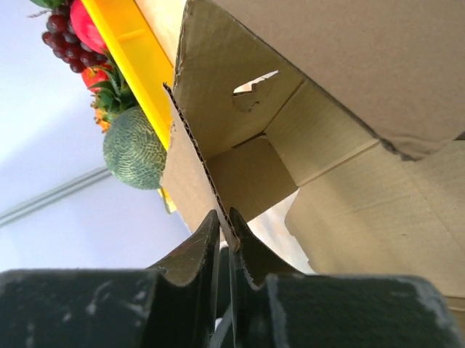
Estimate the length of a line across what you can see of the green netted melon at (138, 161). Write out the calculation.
True span ≈ 10.5 cm
Edges: (114, 120), (154, 188)
Span in the image = √((154 - 114)² + (188 - 120)²) = 79 px
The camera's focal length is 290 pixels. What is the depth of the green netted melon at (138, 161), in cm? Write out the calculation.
Distance = focal length × true span / span in the image = 290 × 10.5 / 79 = 38.5 cm
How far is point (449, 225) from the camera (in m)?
0.146
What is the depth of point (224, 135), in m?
0.201
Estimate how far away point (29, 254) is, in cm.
82.3
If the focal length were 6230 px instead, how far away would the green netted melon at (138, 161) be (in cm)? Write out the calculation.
Distance = focal length × true span / span in the image = 6230 × 10.5 / 79 = 828.0 cm
